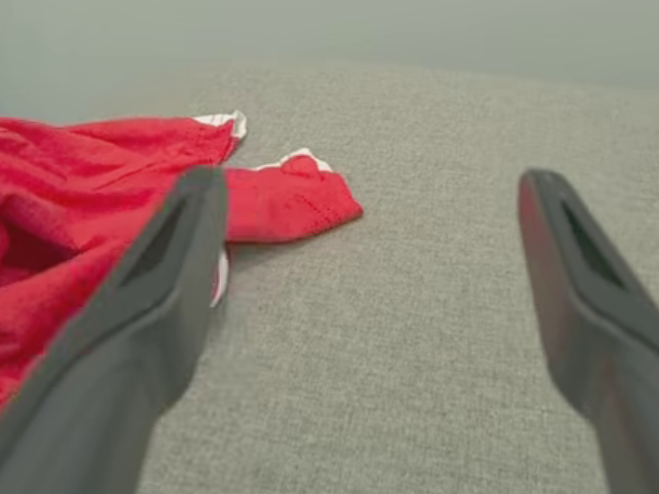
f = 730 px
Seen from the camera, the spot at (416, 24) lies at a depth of 77.1 cm.
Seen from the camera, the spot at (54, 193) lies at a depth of 29.8 cm.
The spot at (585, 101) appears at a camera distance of 44.0 cm.
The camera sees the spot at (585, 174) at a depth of 36.2 cm.
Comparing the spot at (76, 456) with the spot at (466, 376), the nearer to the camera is the spot at (76, 456).
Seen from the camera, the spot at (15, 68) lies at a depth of 95.7 cm.
